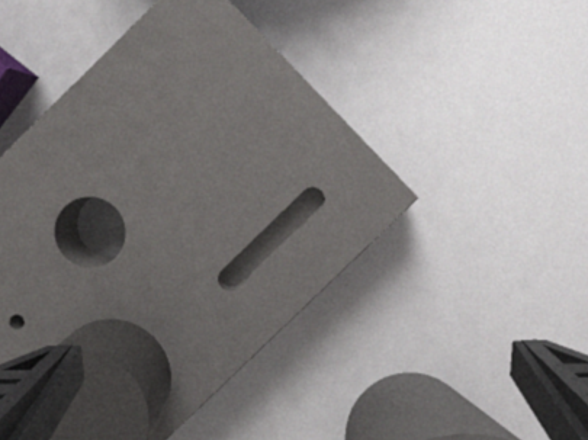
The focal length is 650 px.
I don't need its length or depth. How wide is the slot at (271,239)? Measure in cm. ~1 cm
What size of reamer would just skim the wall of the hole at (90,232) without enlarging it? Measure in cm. ~3 cm
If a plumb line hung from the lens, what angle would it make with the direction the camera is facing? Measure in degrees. ~6 degrees
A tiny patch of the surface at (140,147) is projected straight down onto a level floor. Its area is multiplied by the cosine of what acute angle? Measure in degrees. ~0 degrees
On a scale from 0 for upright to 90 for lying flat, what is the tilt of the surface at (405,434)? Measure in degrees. ~8 degrees
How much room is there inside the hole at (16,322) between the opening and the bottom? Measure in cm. ~1 cm
